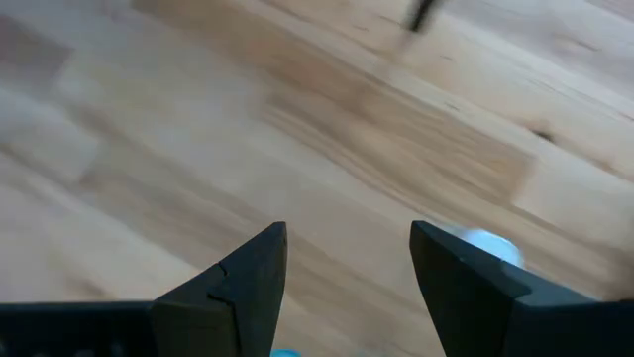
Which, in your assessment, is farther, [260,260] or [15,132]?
[15,132]

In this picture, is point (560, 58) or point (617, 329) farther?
point (560, 58)

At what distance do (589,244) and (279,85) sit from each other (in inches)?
8.52

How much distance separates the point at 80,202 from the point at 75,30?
0.12m

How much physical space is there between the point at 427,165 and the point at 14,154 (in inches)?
11.03

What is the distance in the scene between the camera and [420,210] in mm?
202

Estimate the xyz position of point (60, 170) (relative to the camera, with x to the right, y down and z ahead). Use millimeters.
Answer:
(-180, -6, 218)

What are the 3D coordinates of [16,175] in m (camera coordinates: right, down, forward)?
(-0.212, -0.002, 0.219)

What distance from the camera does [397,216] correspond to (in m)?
0.20

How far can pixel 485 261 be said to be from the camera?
0.246 feet

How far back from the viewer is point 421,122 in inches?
8.04

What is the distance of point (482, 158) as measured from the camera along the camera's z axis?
20.1 cm

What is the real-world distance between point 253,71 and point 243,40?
23mm

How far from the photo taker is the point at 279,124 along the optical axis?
0.689ft

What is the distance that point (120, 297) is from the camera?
0.21 m

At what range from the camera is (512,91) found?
202mm

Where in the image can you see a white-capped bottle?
(484,244)
